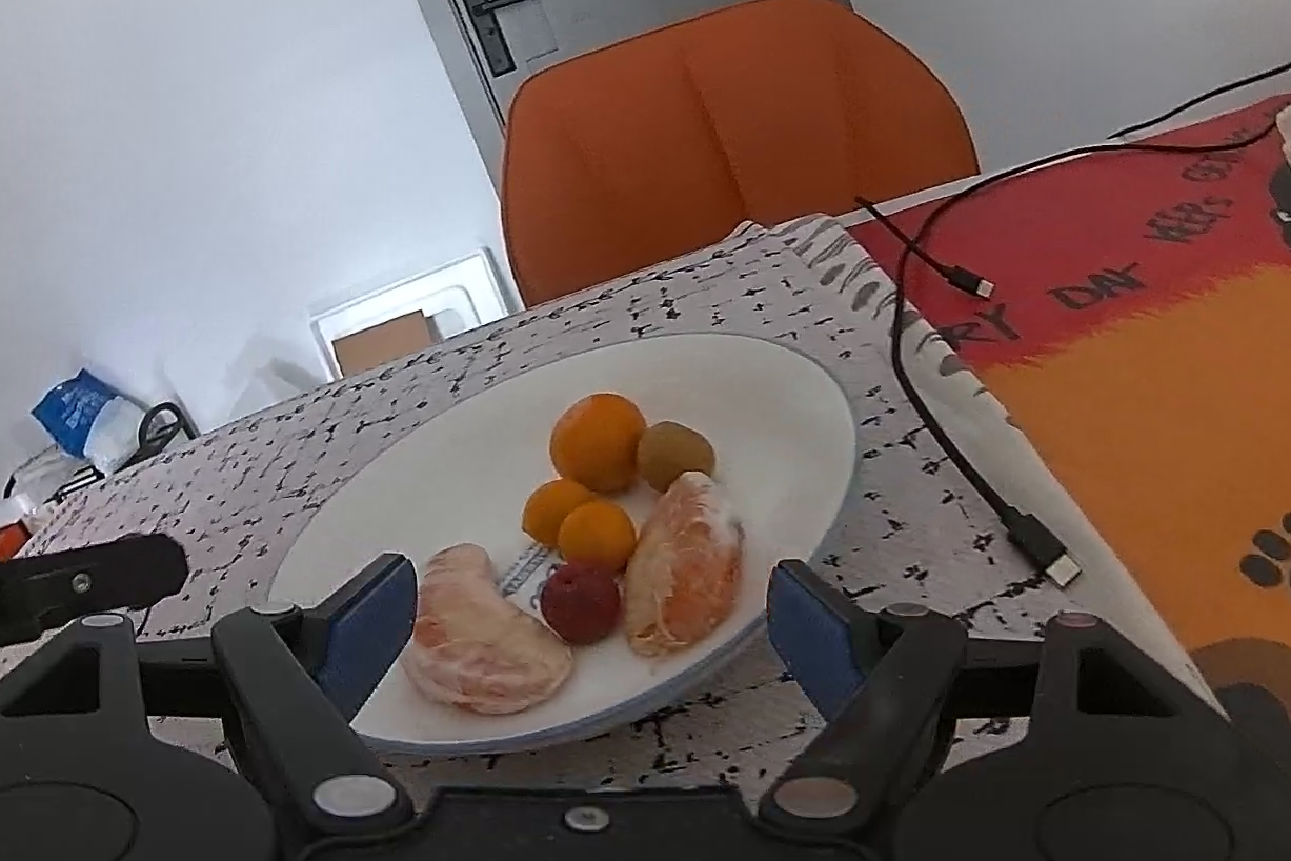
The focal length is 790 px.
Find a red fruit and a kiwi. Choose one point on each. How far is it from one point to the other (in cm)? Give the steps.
Red fruit: at (579, 597), depth: about 22.6 cm
Kiwi: at (672, 449), depth: about 27.0 cm
Offset across the image: about 5.1 cm
Depth offset = 27.0 - 22.6 = 4.4 cm
Distance = sqrt(offset across the image^2 + depth offset^2) = sqrt(5.1^2 + 4.4^2) = 6.7 cm
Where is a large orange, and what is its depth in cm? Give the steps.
Position in the image: (597, 435)
Edge pixels: (552, 432), (638, 449)
Span in the image = sqrt((638 - 552)^2 + (449 - 432)^2) = 88 px
Actual span: about 3.3 cm
Depth = focal length * actual span / span in the image = 790 * 3.3 / 88 = 29.6 cm
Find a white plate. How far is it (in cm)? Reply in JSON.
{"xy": [778, 425], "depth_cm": 26.0}
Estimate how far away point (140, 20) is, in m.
1.507
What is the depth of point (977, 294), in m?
0.347
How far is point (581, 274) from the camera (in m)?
0.717
